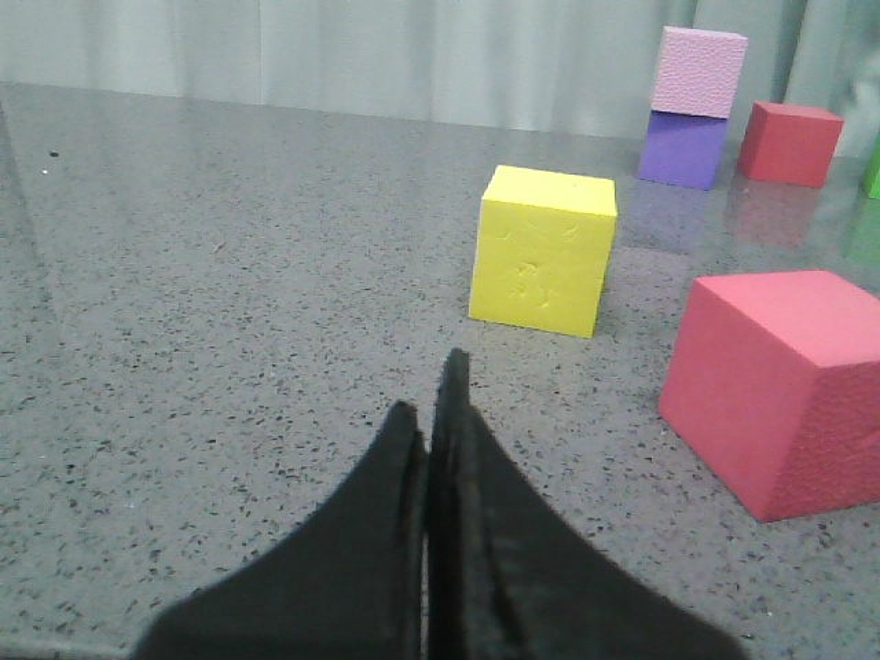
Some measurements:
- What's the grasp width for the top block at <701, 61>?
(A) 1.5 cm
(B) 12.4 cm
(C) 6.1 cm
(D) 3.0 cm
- C
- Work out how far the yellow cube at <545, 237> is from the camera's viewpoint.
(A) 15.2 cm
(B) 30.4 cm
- B
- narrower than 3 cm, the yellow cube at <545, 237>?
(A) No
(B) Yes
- A
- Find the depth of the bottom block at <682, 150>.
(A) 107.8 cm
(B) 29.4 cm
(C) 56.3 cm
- C
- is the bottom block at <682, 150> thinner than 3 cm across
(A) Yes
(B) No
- B
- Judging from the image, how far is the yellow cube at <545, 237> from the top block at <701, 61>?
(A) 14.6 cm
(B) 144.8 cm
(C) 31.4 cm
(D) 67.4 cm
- C
